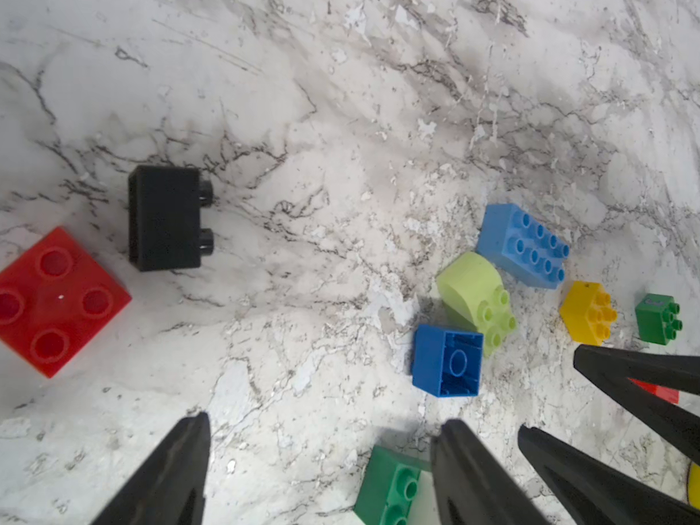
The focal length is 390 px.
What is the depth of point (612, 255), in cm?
34.4
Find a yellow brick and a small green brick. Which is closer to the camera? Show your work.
Yellow brick: pixel (590, 314), depth ≈ 28.6 cm
Small green brick: pixel (390, 482), depth ≈ 18.5 cm
Comparison: 18.5 < 28.6
Answer: small green brick
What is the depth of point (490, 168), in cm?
26.1
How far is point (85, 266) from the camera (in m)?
0.126
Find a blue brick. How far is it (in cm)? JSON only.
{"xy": [448, 350], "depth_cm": 20.9}
